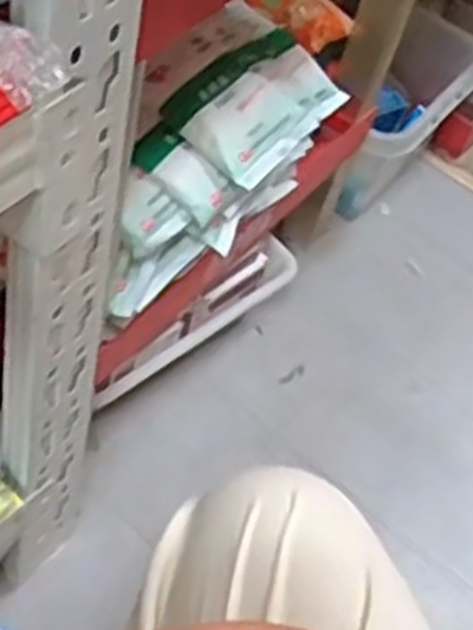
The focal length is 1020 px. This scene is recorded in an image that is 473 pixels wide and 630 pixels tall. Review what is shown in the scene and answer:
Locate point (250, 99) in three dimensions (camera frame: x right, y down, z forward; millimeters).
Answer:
(13, -202, 949)

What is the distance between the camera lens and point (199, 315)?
1128 millimetres

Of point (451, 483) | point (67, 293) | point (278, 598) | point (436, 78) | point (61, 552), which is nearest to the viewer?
point (278, 598)

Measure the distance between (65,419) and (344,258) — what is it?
1.941ft

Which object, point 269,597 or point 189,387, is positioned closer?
point 269,597

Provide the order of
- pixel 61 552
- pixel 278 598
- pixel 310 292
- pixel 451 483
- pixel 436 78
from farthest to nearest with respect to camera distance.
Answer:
pixel 436 78, pixel 310 292, pixel 451 483, pixel 61 552, pixel 278 598

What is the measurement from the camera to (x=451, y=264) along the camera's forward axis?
4.433 feet

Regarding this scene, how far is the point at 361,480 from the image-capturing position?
1145mm

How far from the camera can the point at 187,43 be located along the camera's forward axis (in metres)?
0.97

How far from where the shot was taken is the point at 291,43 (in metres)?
1.05

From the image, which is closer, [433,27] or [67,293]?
[67,293]

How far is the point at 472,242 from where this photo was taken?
1378mm

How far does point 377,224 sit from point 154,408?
42.9 cm

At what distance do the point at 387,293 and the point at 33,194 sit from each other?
796 millimetres

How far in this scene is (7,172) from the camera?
546 millimetres

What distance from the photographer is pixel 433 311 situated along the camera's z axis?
1.29 meters

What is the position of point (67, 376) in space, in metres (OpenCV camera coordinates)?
(-0.131, 0.048, 0.788)

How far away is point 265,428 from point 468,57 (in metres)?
0.60

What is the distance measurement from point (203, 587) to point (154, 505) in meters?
0.42

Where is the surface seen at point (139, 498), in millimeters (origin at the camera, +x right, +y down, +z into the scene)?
(-101, 190, 1067)

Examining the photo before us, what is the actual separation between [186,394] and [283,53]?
402 millimetres

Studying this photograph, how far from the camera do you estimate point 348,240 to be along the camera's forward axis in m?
1.36

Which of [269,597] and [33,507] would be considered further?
[33,507]
